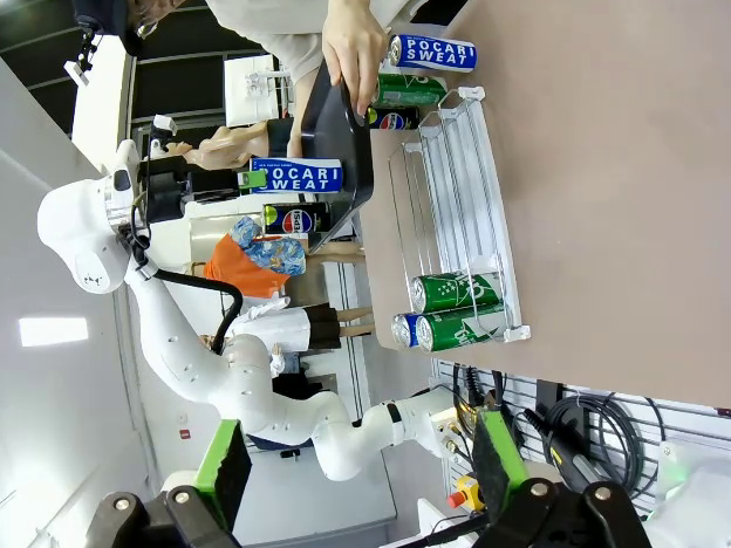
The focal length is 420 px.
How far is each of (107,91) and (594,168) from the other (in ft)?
15.60

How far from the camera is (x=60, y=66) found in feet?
11.15

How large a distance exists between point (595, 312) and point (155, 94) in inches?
199.82

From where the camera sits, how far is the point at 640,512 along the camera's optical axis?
1.606 feet

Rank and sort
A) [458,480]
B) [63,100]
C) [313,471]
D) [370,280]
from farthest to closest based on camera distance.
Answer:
[313,471] → [63,100] → [370,280] → [458,480]

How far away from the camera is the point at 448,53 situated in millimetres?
565

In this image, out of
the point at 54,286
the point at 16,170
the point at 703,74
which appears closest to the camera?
the point at 703,74

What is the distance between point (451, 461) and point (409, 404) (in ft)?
0.81

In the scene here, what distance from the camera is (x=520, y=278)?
0.57 meters

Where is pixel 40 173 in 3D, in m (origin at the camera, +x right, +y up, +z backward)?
(-2.350, 0.741, -2.369)

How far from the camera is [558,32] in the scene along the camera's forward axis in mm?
417

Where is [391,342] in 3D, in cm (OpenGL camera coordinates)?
(7.1, -18.4, -112.9)

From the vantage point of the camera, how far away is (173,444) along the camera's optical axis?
4021mm

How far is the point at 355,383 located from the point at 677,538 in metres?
4.52

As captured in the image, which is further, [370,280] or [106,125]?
[106,125]

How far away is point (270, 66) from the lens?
149.87 inches

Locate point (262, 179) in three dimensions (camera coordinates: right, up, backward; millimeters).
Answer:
(-136, 125, -543)

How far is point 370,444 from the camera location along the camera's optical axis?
100.8cm

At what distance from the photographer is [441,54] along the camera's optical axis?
0.56 metres

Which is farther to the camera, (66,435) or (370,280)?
(66,435)

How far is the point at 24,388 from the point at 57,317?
0.76 meters

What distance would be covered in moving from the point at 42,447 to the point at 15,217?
1.45m

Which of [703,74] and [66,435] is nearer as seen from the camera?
[703,74]
